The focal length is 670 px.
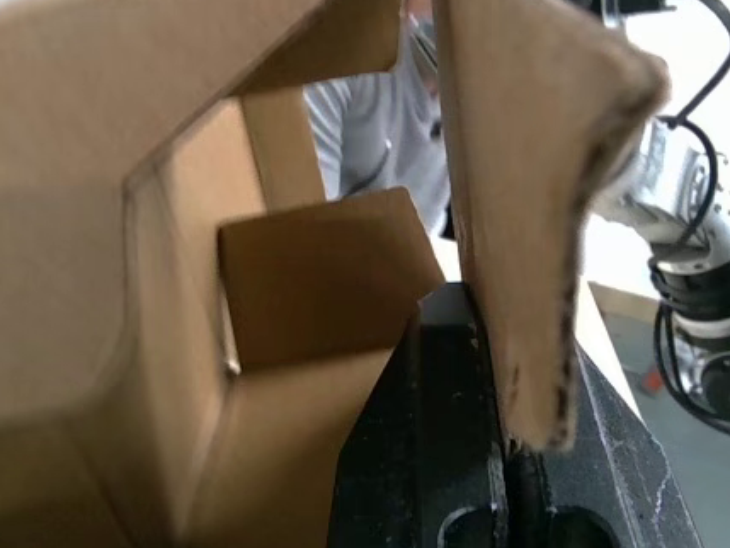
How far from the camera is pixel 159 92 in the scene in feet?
0.193

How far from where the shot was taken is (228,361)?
14.6 cm

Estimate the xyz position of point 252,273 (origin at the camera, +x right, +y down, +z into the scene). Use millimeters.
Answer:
(-24, 0, 150)

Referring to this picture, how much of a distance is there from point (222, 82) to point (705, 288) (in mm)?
401

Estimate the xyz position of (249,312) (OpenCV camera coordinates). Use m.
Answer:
(-0.025, 0.008, 0.149)

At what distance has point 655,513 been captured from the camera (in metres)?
0.060

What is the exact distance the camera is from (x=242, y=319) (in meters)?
0.149

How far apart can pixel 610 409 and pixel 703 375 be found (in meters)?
0.400

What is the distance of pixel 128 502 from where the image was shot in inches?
3.73

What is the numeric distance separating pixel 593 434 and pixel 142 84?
0.053 metres

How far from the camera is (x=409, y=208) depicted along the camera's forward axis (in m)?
0.147

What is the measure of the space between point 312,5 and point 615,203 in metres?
0.332

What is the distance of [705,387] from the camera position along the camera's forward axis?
419 millimetres

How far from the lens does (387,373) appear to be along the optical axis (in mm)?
74

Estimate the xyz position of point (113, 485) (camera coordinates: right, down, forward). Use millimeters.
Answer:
(-33, 28, 92)

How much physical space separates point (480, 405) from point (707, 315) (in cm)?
38.8

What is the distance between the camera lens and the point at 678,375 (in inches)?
17.10
